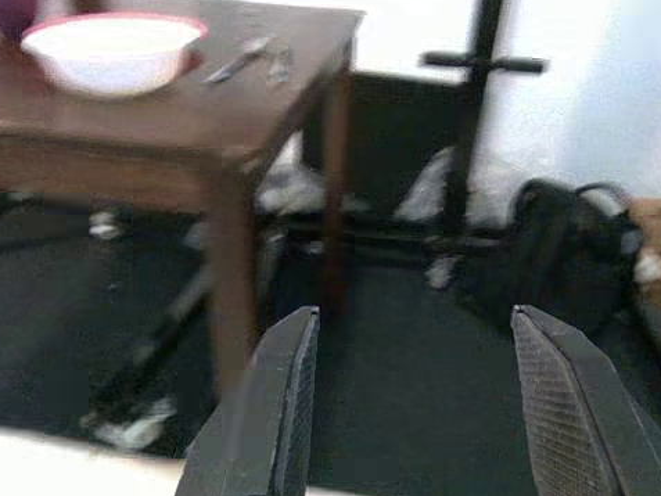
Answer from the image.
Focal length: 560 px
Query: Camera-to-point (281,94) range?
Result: 594 mm
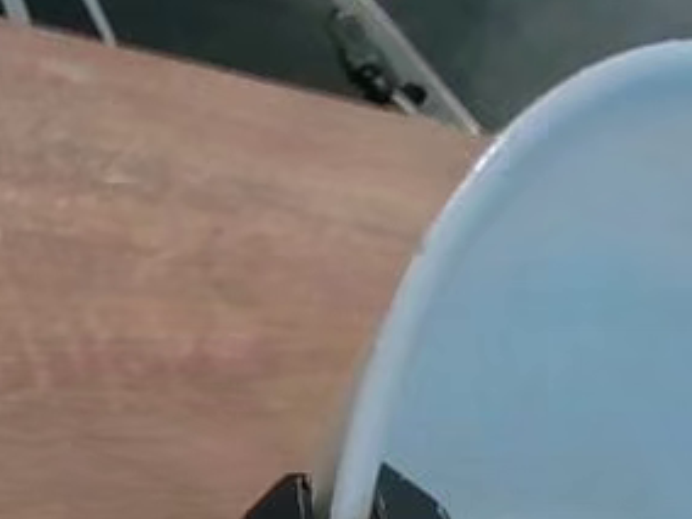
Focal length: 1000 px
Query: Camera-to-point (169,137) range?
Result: 435 mm
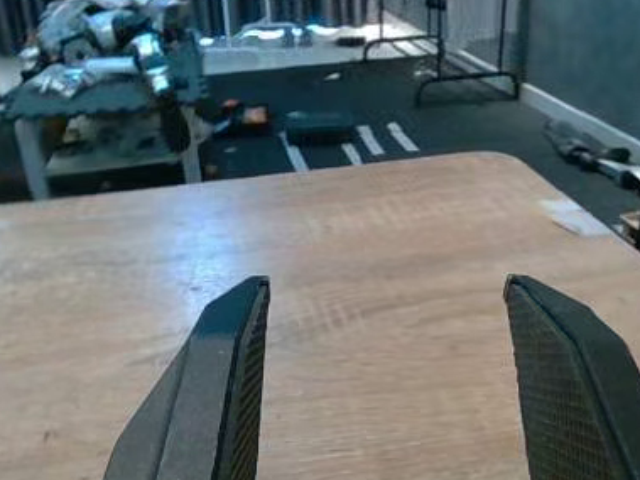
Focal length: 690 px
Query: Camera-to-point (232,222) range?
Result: 449 mm
